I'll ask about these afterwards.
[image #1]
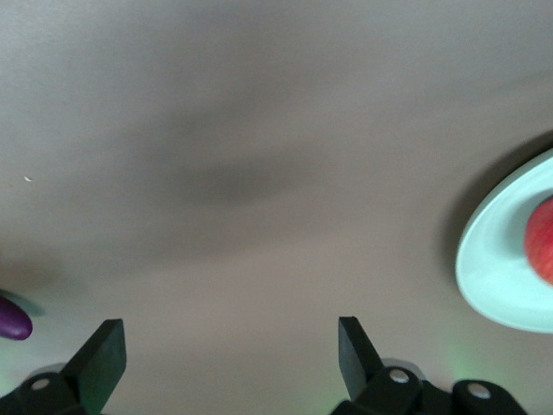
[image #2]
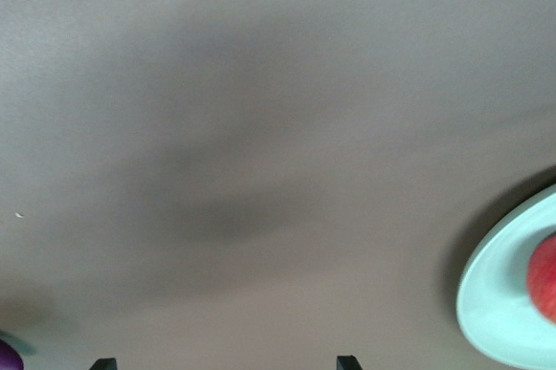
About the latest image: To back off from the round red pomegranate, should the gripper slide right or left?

left

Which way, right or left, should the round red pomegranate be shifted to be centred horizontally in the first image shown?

left

